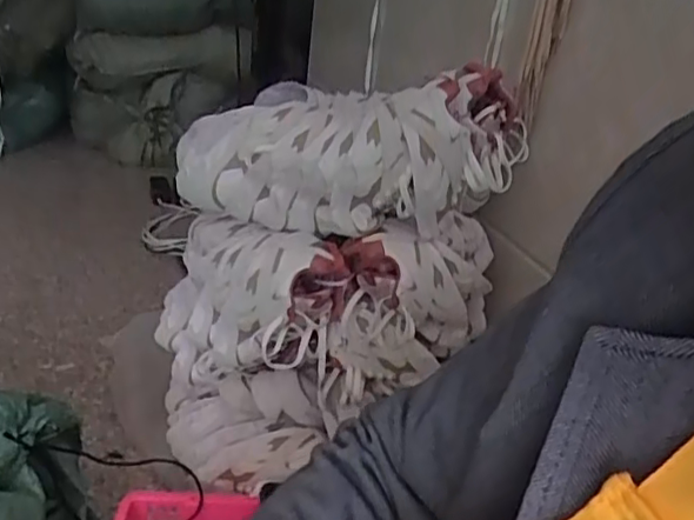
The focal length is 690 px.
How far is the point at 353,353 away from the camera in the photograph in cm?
82.2

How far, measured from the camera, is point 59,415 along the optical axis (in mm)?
784

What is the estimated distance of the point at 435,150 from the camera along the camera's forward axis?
2.258 ft

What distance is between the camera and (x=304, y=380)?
0.870 meters

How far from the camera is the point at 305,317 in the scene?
779 mm

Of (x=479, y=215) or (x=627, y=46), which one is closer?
(x=627, y=46)

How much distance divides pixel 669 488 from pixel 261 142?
551 mm

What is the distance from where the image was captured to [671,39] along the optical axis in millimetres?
767

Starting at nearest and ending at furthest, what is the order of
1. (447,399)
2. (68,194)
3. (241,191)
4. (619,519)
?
(619,519)
(447,399)
(241,191)
(68,194)

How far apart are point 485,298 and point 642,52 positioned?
0.340 metres

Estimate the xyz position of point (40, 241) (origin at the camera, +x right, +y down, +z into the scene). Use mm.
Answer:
(-520, -31, 1167)

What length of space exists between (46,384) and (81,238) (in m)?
0.260

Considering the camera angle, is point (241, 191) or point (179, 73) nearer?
point (241, 191)

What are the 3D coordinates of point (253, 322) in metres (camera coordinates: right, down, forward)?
(-0.106, 0.071, 0.780)

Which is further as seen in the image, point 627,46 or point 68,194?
point 68,194

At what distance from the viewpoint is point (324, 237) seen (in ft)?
2.544

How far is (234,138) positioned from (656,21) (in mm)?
477

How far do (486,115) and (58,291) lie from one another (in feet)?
2.382

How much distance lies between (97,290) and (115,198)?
154mm

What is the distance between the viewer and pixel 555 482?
0.227m

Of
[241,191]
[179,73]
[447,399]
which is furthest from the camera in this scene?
[179,73]

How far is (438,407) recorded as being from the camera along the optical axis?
35.3 cm

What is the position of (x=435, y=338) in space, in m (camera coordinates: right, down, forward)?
(0.108, 0.095, 0.838)
